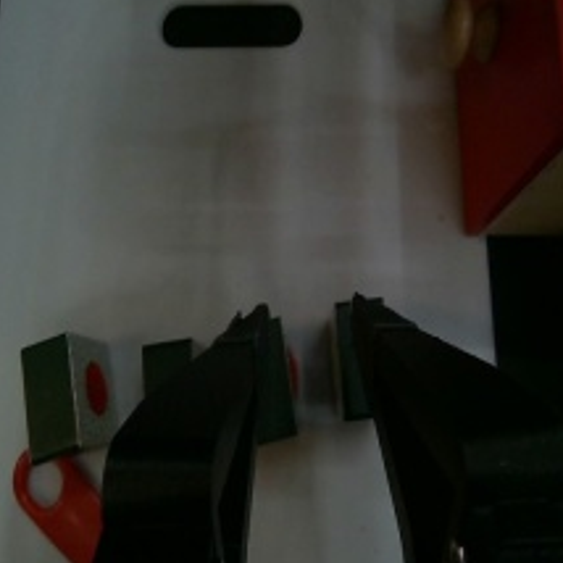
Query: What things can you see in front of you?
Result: Green blocks, a red-orange looped handle, a red box-like object, a rounded knob, a pale surface with a dark slot, and gripper fingers.
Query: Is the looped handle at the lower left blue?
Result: No, the looped handle at the lower left is red-orange.
Query: Along the camera's depth axis, how much farther is the surface at 127,340 than the surface at 411,395?
Result: 0.119 m
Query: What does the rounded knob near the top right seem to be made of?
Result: It seems to be made of wood.
Query: depth from camera for the spot at 190,201
Result: 0.224 m
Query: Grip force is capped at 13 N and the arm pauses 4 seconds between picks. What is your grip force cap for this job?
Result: 13 N
